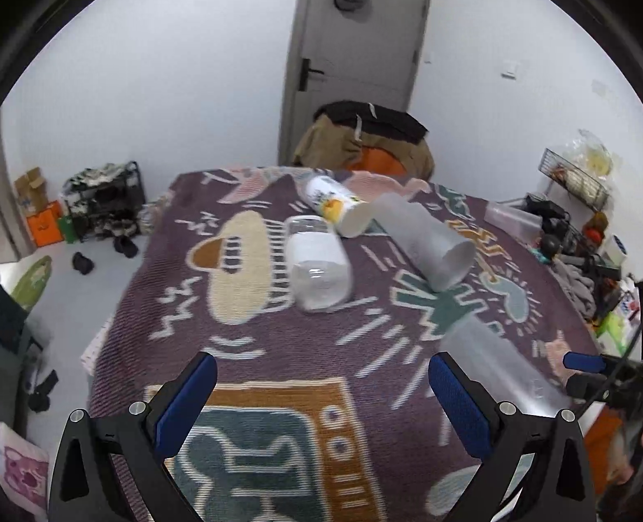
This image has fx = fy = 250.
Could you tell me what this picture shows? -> A wide-angle view of a room shows a table draped in a patterned purple cloth with several cups and a white jar on it, with a door, a clothes-draped chair and cluttered shelves around it.
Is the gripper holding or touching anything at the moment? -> No, its two blue-padded fingers are open with nothing held between them.
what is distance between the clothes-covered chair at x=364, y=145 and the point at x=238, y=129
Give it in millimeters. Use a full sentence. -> The point at x=238, y=129 lies at a distance from the clothes-covered chair at x=364, y=145 of about 905 mm.
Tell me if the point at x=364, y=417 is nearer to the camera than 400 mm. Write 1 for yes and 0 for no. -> 1
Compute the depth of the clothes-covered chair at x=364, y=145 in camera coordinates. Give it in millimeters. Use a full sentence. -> Measured from the camera, the clothes-covered chair at x=364, y=145 is 1022 mm away.
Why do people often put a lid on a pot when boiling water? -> To trap heat so it boils faster.
